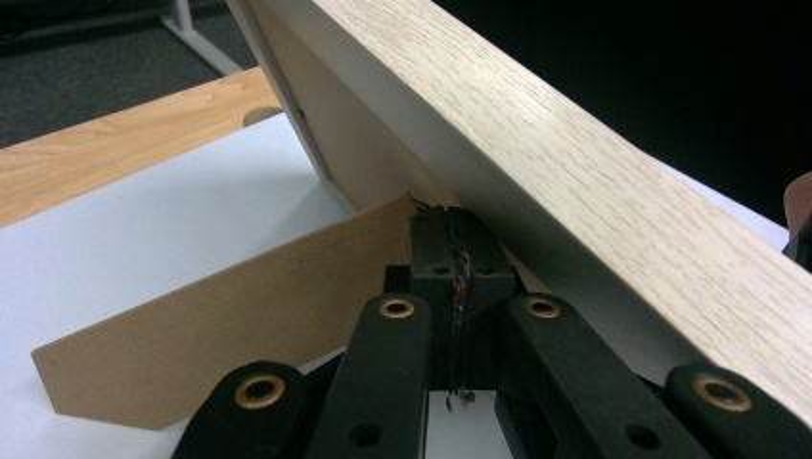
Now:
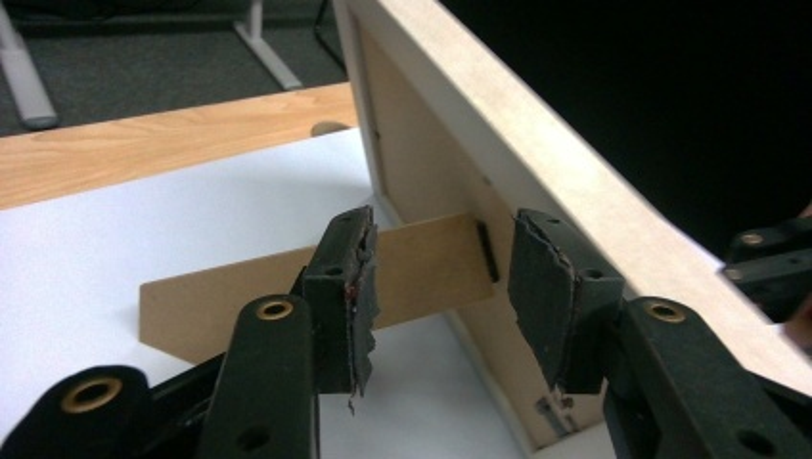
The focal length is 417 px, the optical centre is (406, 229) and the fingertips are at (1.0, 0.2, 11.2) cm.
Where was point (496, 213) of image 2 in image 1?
[432, 188]
